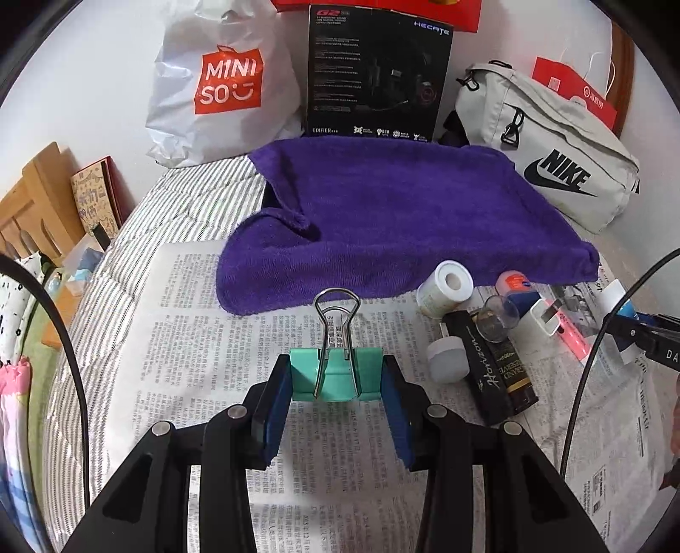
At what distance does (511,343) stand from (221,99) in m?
0.382

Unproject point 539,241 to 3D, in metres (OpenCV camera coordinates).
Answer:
(0.235, -0.063, 0.231)

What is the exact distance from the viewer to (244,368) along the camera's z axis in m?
0.143

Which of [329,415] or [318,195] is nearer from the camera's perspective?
[329,415]

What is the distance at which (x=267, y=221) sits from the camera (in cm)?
16.6

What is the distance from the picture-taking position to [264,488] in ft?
0.332

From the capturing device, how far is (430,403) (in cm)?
7.8

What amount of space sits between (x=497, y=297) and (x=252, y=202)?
0.796ft

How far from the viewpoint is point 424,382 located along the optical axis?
0.143m

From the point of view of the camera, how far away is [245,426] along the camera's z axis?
69 mm

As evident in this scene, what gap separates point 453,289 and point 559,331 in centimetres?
11.9

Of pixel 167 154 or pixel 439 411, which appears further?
pixel 167 154

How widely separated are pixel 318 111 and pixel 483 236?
0.298 metres

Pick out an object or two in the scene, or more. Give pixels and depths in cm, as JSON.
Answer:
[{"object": "green binder clip", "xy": [335, 374], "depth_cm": 11.3}]

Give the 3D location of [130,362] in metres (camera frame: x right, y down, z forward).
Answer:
(-0.142, 0.046, 0.134)

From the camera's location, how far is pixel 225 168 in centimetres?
30.1

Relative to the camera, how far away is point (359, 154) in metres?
0.283

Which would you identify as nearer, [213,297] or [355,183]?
[213,297]
